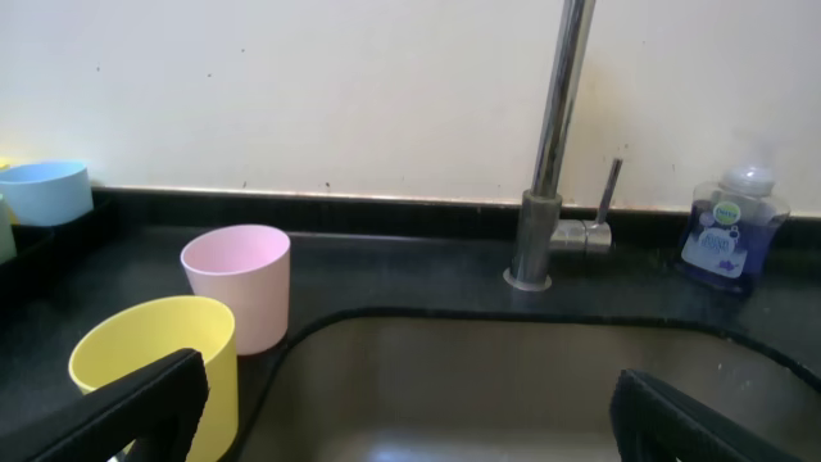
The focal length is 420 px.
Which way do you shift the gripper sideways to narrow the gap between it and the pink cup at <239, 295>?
Left.
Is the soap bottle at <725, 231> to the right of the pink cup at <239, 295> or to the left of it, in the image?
Right.
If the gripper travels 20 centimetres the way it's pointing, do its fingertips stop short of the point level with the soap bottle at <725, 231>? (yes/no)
Yes.
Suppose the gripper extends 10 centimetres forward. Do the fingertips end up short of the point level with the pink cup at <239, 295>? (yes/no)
Yes.
